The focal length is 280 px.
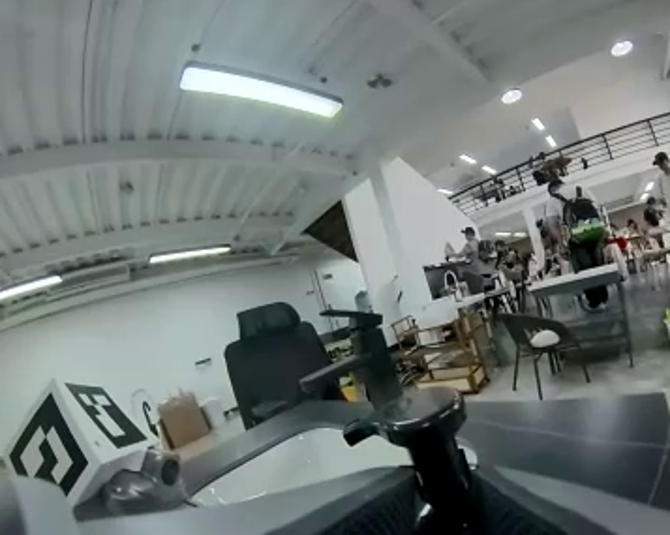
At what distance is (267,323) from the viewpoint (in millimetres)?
1608

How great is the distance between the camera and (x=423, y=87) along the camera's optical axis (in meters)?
2.61

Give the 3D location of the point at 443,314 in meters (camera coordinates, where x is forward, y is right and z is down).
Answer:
(2.301, 0.919, 0.391)

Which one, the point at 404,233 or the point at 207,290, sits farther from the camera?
the point at 207,290

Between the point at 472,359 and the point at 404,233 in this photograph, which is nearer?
the point at 472,359

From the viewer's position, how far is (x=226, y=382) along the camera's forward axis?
5.18 metres

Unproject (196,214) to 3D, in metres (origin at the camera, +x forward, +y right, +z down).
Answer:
(4.175, -1.943, -0.755)

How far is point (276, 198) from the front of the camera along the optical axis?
14.579ft

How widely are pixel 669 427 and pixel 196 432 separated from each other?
5524 millimetres

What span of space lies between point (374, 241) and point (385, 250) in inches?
8.48

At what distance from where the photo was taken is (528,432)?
0.22 m

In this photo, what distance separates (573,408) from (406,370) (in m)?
2.93

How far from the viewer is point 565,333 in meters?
1.35

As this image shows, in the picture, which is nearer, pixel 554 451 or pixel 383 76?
pixel 554 451

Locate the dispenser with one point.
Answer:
(438, 496)

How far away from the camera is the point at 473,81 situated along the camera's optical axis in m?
2.38

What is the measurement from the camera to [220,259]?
18.831ft

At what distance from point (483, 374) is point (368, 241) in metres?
2.59
